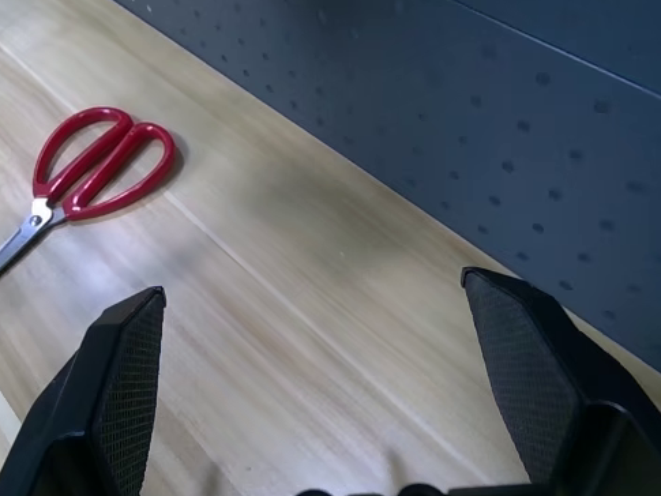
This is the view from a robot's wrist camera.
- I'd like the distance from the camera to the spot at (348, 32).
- Approx. 261mm
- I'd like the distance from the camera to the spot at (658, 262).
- Approx. 221mm
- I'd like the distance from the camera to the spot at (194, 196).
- Approx. 311mm
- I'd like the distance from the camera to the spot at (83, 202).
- Approx. 304mm
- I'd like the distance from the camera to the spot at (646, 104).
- Approx. 187mm
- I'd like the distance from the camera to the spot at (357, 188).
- Approx. 318mm
